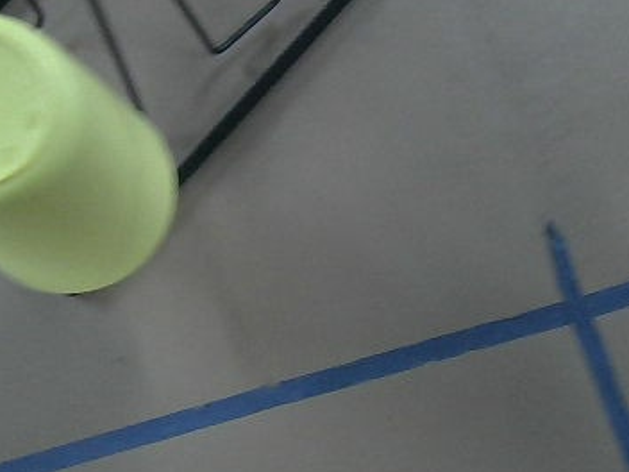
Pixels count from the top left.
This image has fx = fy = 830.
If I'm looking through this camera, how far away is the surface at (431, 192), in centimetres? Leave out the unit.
36.9

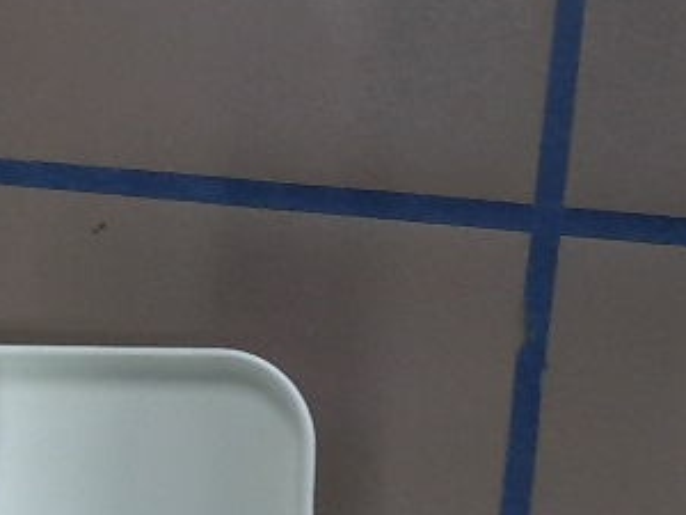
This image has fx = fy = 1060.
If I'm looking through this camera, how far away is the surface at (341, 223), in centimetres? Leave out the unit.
37.9

